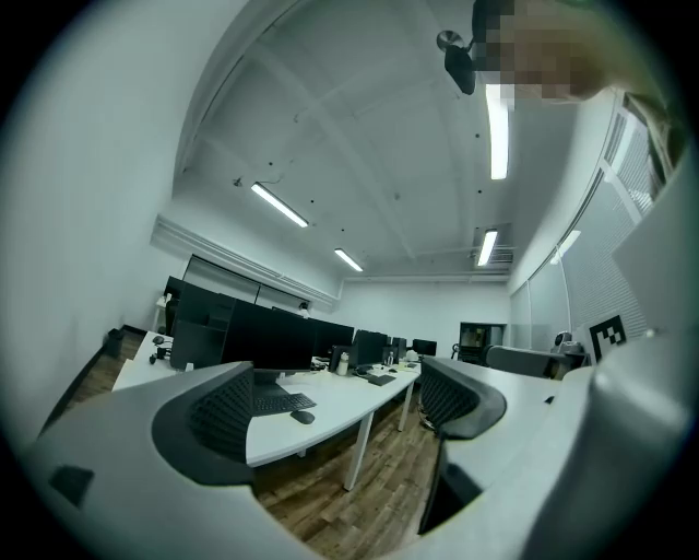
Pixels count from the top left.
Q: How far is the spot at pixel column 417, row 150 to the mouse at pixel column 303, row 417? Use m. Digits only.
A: 2.99
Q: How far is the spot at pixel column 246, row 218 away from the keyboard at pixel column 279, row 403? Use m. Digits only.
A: 3.75
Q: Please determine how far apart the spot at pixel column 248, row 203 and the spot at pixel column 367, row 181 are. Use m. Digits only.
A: 2.64
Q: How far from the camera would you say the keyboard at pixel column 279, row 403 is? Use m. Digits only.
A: 0.61
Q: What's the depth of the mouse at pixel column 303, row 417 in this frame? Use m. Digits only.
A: 0.55
